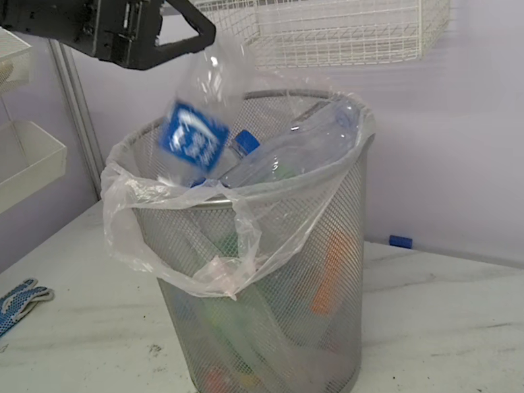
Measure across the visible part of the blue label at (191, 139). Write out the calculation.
Actual size ~ 4.6 cm
Opposite edges: (182, 159), (205, 115)
Apparent size = sqrt((205 - 182)**2 + (159 - 115)**2) = 50 px
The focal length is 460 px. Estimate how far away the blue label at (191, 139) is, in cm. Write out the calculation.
Distance from the camera = focal length * actual size / apparent size = 460 * 4.6 / 50 = 42.3 cm
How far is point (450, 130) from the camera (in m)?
0.631
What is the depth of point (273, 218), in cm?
34.8
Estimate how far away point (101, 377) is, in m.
0.591
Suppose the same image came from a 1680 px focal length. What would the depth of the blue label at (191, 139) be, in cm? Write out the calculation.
Distance from the camera = focal length * actual size / apparent size = 1680 * 4.6 / 50 = 154.6 cm
